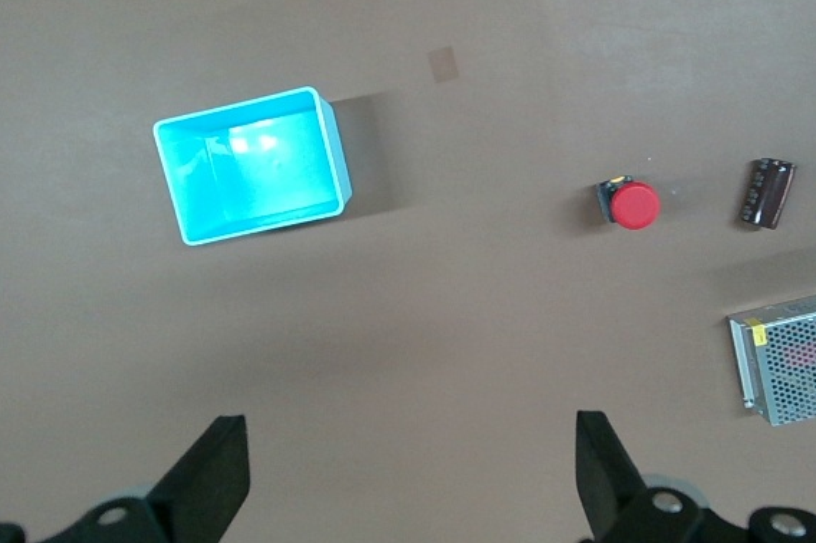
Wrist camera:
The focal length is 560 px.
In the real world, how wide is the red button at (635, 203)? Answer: About 3.9 cm across.
